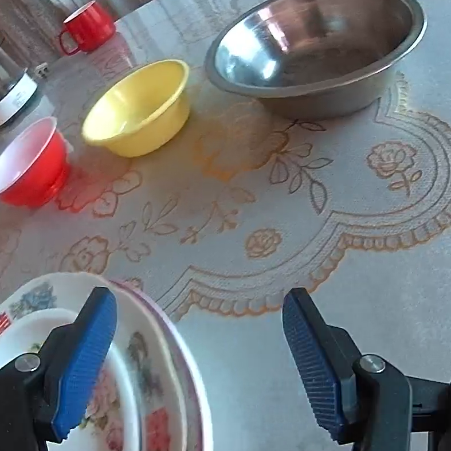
The true width of the yellow bowl located at (153, 116) is 9.6cm.
The distance from the camera to the red mug is 61.0cm.
The red bowl located at (29, 173) appears at a camera distance of 31.0cm.
From where the picture was taken, the steel bowl located at (319, 51) is about 26.6cm away.
